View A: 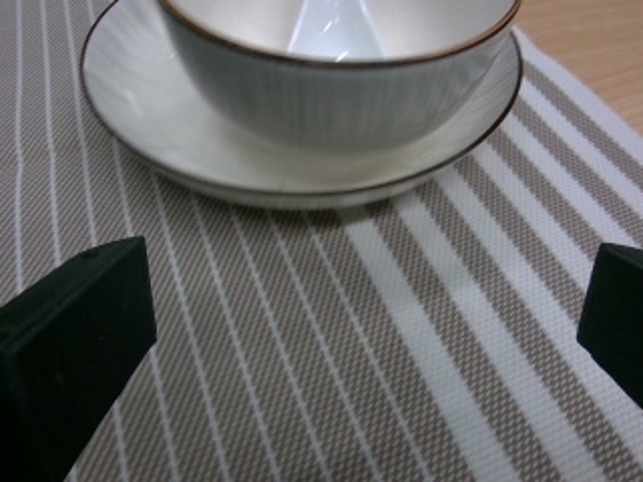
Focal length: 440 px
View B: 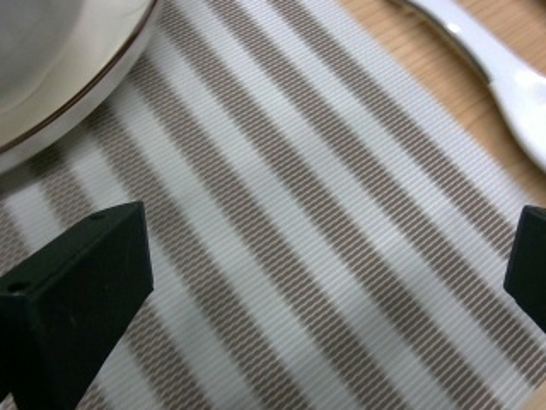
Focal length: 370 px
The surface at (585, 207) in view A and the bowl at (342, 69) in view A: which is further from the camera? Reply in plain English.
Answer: The farther one is the surface at (585, 207) in view A.
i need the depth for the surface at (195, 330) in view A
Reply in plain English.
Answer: Around 14 cm.
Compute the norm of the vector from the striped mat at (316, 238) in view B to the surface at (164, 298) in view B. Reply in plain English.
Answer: roughly 5 cm
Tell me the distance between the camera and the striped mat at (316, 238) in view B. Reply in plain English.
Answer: Depth: 12 cm.
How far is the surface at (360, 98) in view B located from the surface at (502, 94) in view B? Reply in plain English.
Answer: 5 cm or so.
